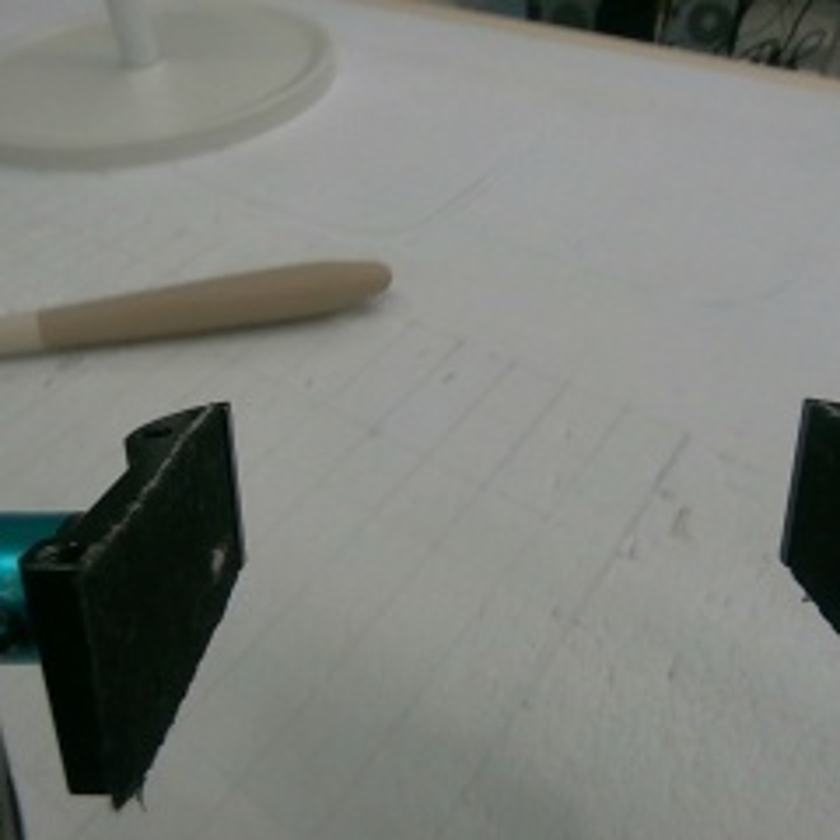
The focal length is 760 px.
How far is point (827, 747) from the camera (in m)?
0.155
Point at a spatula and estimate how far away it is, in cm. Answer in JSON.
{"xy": [306, 288], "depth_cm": 25.5}
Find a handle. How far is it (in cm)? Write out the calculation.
Position in the image: (250, 299)
Opposite edges: (39, 331), (389, 277)
Size in the image = sqrt((389 - 39)^2 + (331 - 277)^2) = 354 px
Real size ≈ 11.9 cm
Distance = focal length * real size / size in the image = 760 * 11.9 / 354 = 25.5 cm
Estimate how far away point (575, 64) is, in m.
0.416
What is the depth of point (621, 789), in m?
0.151
